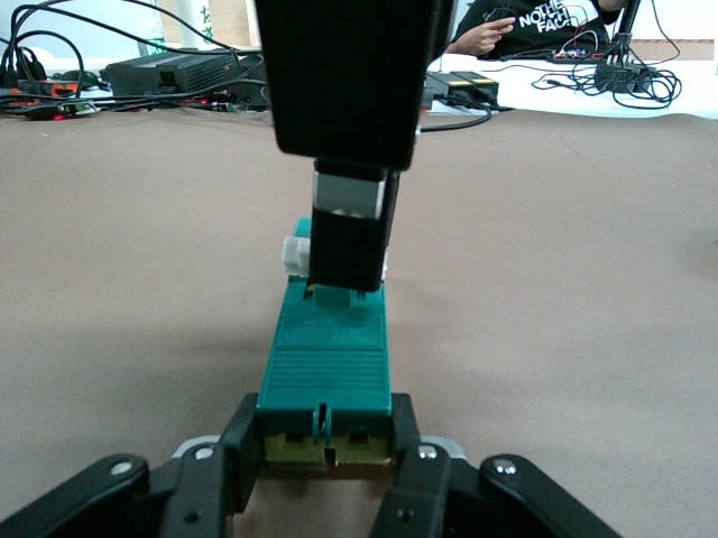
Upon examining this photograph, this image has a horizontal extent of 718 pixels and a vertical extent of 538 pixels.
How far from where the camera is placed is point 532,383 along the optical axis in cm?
18.2

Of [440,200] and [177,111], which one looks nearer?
[440,200]

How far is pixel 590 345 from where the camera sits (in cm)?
20.2

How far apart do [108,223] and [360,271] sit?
24.5 cm

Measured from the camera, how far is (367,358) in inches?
6.02

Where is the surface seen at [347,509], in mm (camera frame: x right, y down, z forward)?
(-5, 75, 137)

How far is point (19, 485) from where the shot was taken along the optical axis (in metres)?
0.14

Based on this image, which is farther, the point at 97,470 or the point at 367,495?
the point at 367,495

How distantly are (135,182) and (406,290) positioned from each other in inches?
10.97

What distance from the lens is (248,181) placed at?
0.38 meters

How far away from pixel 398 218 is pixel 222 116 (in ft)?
1.23

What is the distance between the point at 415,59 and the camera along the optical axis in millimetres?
100

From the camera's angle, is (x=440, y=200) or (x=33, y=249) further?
(x=440, y=200)

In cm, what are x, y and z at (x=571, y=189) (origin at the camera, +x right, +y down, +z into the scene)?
(17.5, -7.0, 36.1)

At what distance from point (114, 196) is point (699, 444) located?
0.40 meters

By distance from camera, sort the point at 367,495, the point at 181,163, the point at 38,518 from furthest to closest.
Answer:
the point at 181,163 → the point at 367,495 → the point at 38,518

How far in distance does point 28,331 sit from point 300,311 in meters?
0.14

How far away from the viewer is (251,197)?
1.147 feet

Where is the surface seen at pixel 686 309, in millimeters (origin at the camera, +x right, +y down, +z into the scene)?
(169, 19, 224)

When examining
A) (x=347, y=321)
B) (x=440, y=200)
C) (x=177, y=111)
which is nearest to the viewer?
(x=347, y=321)

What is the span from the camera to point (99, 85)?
0.80 meters

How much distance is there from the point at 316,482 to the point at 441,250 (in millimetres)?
170

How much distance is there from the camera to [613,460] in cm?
15.2
